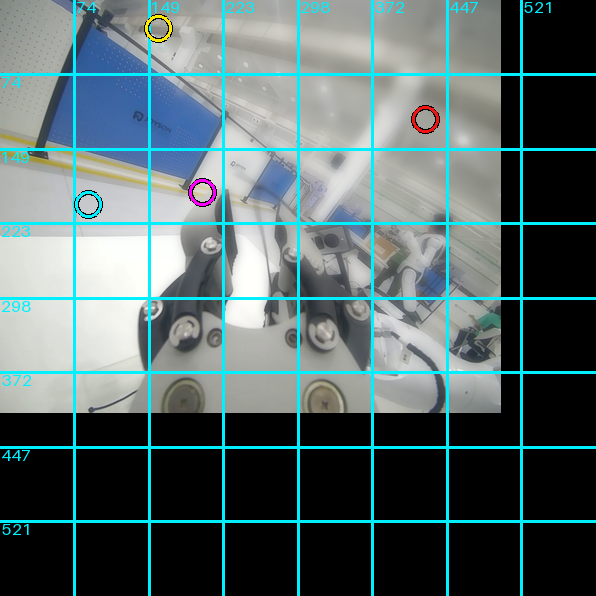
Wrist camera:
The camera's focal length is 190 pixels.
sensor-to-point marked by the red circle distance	403 cm.
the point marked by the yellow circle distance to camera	507 cm.
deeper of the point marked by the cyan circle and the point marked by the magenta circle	The point marked by the magenta circle.
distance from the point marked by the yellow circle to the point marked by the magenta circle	582 cm.
